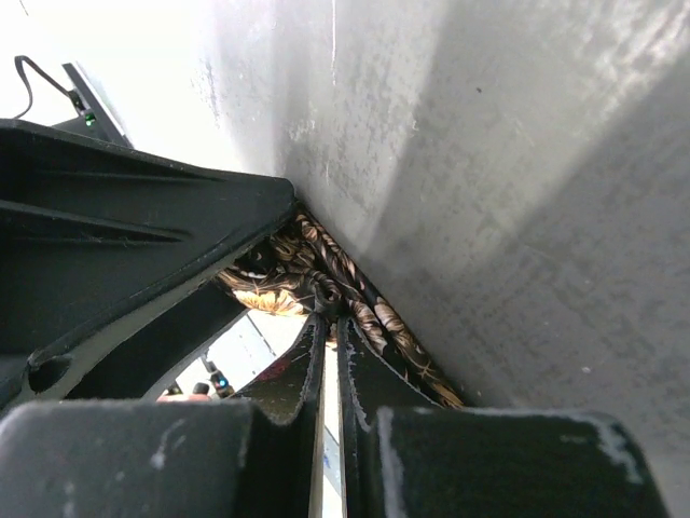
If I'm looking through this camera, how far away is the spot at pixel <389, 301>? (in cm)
around 12.5 centimetres

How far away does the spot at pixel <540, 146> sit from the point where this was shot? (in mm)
around 61 millimetres

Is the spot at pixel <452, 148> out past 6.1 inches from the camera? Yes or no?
no

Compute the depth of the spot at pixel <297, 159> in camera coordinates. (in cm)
around 12.9 centimetres

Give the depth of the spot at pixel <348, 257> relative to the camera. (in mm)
around 132 millimetres

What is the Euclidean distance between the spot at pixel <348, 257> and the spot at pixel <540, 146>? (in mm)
around 77 millimetres

